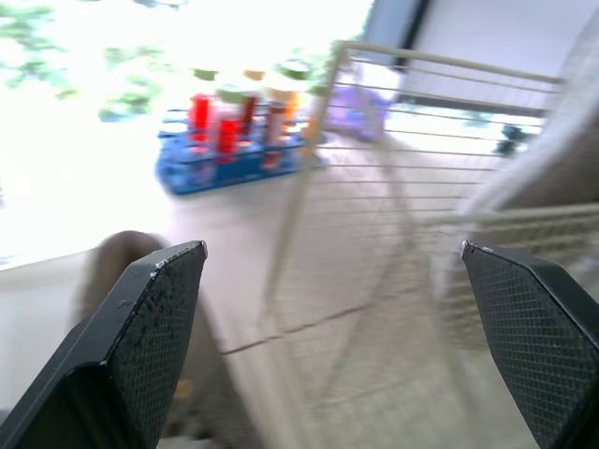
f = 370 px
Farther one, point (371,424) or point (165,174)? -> Point (165,174) is deeper.
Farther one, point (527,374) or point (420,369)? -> Point (420,369) is deeper.
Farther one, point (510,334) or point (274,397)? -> Point (274,397) is deeper.
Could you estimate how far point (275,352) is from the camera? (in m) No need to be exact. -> Close to 0.30m.
